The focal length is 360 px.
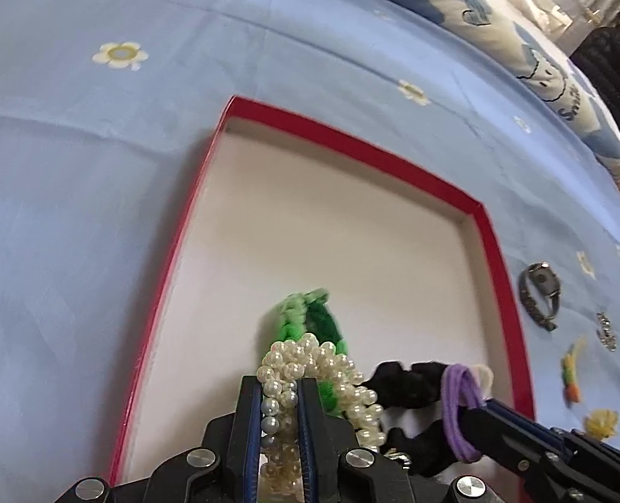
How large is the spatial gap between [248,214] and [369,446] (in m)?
0.133

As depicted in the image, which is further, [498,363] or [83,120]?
[498,363]

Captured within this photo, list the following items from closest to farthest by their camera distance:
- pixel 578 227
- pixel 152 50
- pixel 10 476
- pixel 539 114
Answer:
pixel 10 476
pixel 152 50
pixel 578 227
pixel 539 114

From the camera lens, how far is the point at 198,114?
0.752 feet

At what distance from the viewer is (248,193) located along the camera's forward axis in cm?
20.6

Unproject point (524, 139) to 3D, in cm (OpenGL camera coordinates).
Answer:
(36.7, 20.0, -52.7)

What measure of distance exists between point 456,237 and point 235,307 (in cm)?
19.3

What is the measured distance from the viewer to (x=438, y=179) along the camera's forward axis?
265 mm

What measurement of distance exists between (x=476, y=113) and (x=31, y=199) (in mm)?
528

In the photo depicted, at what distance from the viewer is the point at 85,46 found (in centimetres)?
22.8

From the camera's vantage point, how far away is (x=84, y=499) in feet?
0.168

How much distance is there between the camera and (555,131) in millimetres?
745

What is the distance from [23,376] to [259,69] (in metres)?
0.288

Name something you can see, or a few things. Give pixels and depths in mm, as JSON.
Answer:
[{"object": "pale blue sheet", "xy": [57, 173], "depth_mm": 160}]

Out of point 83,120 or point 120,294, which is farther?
point 83,120

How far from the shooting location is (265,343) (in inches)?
6.25

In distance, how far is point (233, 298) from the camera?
0.541ft

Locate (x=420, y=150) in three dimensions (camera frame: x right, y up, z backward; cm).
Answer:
(10.5, 9.6, -32.5)
